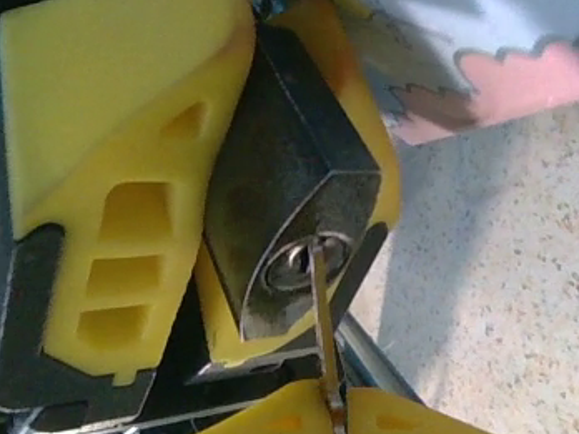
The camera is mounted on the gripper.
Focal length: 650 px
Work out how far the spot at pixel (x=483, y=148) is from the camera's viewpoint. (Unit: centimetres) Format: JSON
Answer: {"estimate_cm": 28.2}
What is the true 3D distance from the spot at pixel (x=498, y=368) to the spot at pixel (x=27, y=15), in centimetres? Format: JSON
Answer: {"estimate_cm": 24.7}
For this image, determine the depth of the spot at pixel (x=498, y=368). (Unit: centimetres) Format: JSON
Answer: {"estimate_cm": 27.9}
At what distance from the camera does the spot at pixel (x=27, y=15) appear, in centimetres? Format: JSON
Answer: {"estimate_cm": 8.5}
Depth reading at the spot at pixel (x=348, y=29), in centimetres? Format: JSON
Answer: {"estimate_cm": 8.8}
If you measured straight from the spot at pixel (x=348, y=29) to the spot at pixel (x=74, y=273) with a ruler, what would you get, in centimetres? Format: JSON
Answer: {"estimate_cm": 4.9}
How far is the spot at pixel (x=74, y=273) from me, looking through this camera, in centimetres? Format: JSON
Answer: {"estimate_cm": 8.6}
